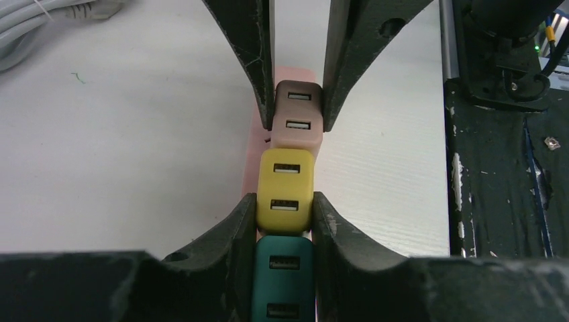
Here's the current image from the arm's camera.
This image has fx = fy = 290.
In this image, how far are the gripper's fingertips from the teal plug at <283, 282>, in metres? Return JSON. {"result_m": 0.045}
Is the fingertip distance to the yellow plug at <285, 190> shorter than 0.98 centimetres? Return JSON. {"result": false}
